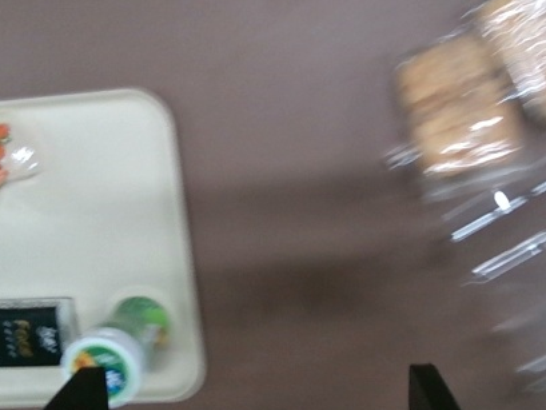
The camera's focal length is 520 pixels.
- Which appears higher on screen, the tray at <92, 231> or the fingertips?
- The tray at <92, 231> is higher in the photo.
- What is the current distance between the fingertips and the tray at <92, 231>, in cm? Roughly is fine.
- 32 centimeters away.
